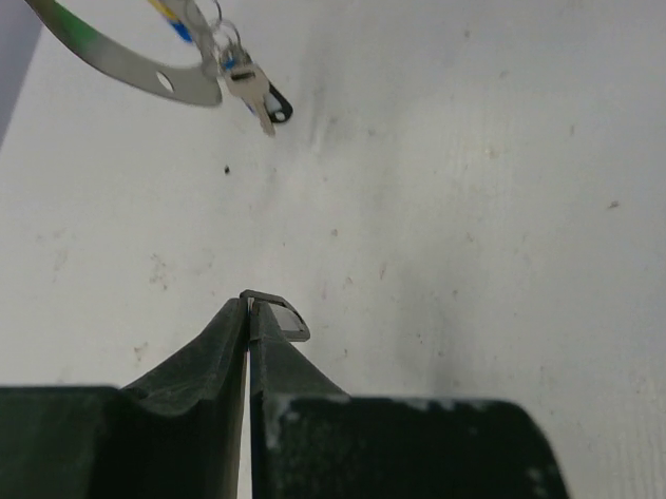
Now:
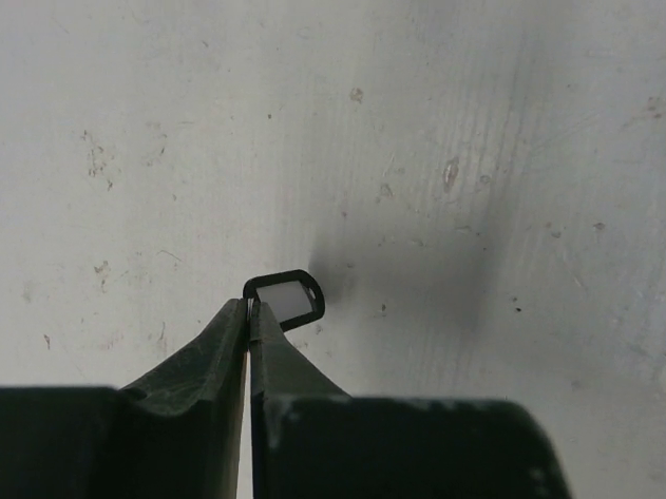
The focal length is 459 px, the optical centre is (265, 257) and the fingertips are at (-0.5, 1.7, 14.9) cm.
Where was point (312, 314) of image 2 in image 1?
[301, 335]
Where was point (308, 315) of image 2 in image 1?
[298, 333]
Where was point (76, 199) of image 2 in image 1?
[133, 300]
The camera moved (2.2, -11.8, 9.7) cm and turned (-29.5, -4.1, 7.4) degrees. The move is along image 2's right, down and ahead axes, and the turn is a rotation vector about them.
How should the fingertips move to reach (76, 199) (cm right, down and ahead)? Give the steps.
In image 1: (133, 300)
Lens distortion: small
Corrected for the turn = (133, 300) rotated by (29.5, 4.1, -7.4) degrees = (150, 70)
Disparity in y = 70 - 199 = -129 px
Pixels from centre = 70 - 257 = -187 px
Depth = (focal length * move down - pixels from centre * move ahead) / disparity = (459 * (-11.8) - (-187) * 9.7) / (-129) = (-5416.2 - (-1813.9)) / (-129) = -3602.3 / (-129) = 27.9 cm
Right of the camera = (x - centre x) * depth / focal length = (76 - 265) * 27.9 / 459 = -11.5 cm
Down from the camera = (y - centre y) * depth / focal length = (199 - 257) * 27.9 / 459 = -3.5 cm
From the fingertips = (right, down, depth) - fingertips = (-11.5, -3.5, 27.9) - (-0.5, 1.7, 14.9) = (-11.0, -5.2, 13.0) cm
Is that point where the fingertips would close? no
